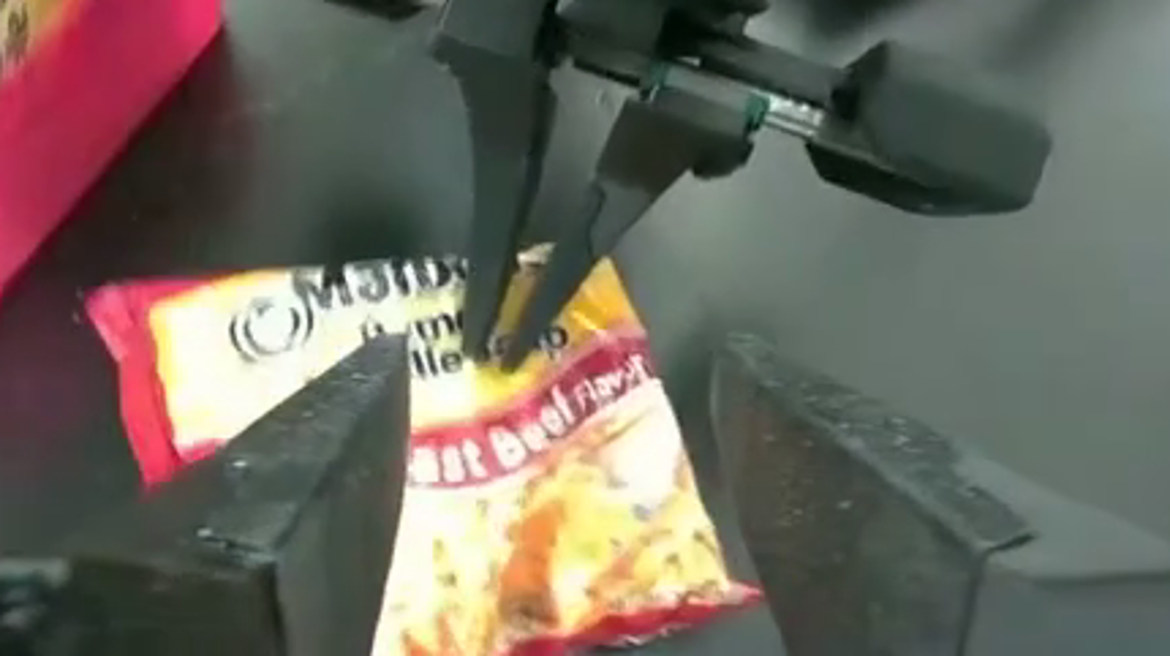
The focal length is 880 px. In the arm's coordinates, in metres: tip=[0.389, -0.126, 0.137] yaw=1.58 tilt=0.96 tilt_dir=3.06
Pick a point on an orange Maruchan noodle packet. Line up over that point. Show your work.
Orange Maruchan noodle packet: pixel (559, 559)
Spot straight below the gripper: (462, 592)
Error right in the image ≈ 0.023 m
Error up in the image ≈ 0.007 m
Image right, in the arm's axes = (cos(yaw), sin(yaw)) = (cos(1.58), sin(1.58)) = (-0.009, 1.000)
Image up, in the arm's axes = (-sin(yaw), cos(yaw)) = (-1.000, -0.009)
Move = error right * image right + error up * image up = 0.023 * (-0.009, 1.000) + 0.007 * (-1.000, -0.009) = (-0.007, 0.023) m
Target = tip + move = (0.389, -0.126) + (-0.007, 0.023) = (0.382, -0.103) m
Length of the move = sqrt((-0.007)^2 + 0.023^2) = 0.024 m
Already lined up (within 0.02 m)? 0.024 >= 0.02, so no
